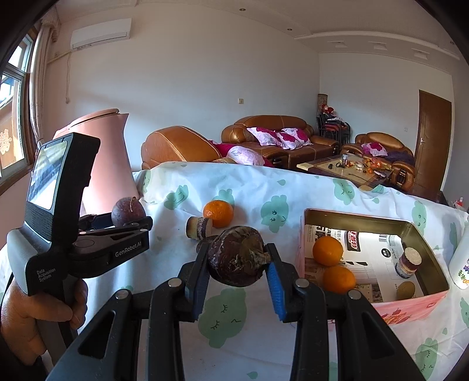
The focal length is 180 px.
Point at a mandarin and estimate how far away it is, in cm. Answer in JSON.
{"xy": [219, 210], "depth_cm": 27.2}
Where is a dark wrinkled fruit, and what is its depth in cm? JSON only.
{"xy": [236, 257], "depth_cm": 10.1}
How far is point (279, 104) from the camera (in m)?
3.07
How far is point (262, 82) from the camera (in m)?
2.67
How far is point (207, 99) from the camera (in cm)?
226.8
